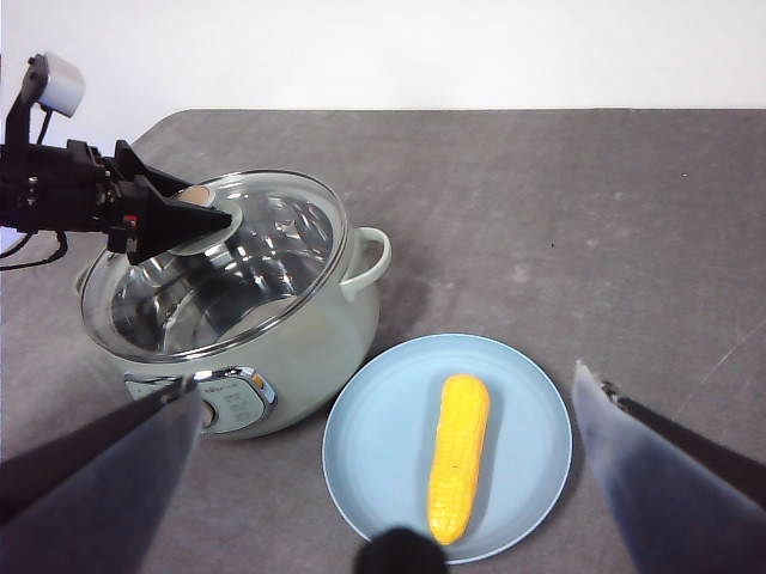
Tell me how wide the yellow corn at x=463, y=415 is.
3.4 centimetres
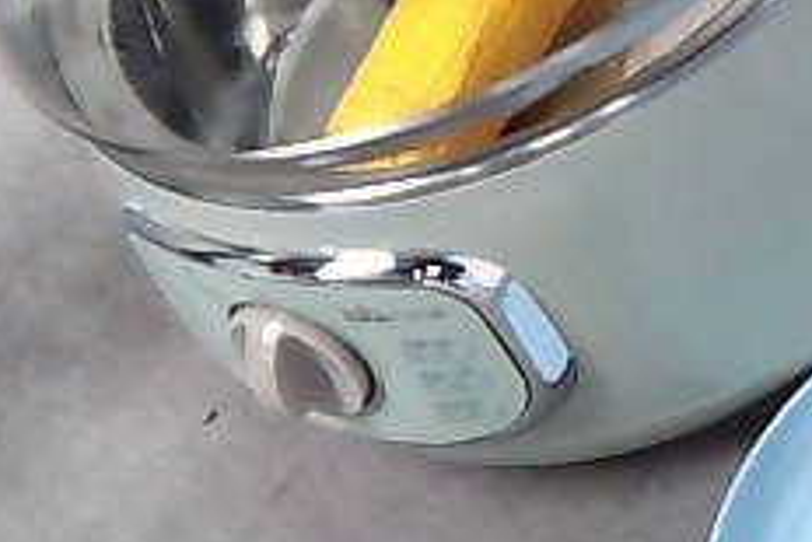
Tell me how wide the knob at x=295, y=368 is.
3.6 centimetres
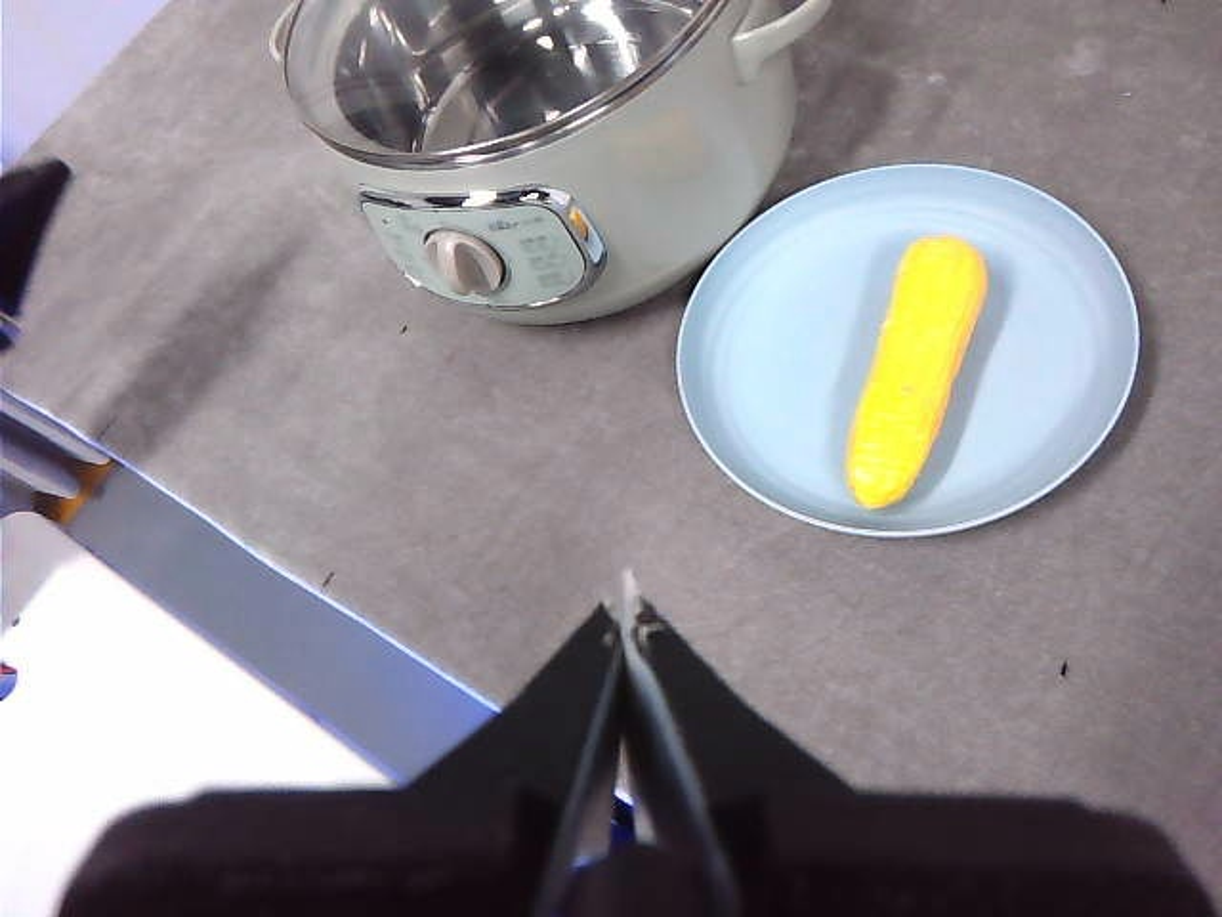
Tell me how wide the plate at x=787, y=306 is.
19.9 centimetres
